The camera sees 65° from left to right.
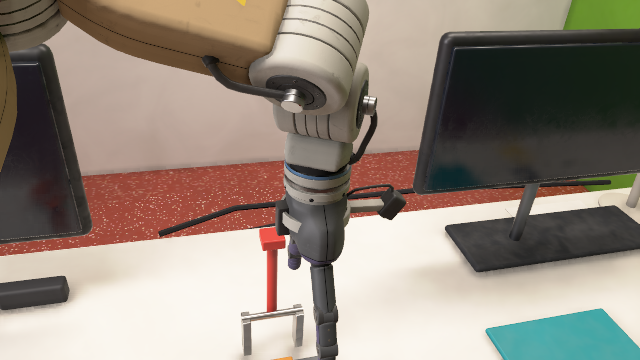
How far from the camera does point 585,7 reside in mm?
2936

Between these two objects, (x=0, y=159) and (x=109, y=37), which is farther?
(x=109, y=37)

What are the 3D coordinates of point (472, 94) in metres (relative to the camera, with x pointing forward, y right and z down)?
(0.997, 0.304, -0.171)

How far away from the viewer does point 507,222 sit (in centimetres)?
137.1

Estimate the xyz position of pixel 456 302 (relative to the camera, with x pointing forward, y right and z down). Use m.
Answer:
(1.137, 0.310, 0.279)

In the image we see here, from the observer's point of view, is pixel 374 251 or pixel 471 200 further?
pixel 471 200

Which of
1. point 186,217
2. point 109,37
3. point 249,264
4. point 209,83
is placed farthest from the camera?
point 209,83

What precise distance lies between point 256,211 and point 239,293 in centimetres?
155.0

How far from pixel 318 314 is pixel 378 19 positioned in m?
2.58

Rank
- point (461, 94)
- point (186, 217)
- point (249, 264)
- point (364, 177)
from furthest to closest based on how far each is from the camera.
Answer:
1. point (364, 177)
2. point (186, 217)
3. point (249, 264)
4. point (461, 94)

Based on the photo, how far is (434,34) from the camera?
2926mm

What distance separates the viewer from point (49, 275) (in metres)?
1.14

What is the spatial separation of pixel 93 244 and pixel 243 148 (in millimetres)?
1020

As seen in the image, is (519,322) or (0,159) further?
(519,322)

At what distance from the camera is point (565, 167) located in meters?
1.17

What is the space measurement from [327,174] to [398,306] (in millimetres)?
773

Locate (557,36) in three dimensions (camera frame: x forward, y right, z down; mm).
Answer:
(991, 471, -284)

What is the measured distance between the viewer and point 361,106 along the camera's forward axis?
392mm

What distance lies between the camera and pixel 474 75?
0.97 metres

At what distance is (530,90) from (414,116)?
2.19 meters

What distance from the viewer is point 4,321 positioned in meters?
1.02

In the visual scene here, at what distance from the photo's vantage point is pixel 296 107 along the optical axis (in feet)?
1.07

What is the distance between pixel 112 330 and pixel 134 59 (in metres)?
1.90
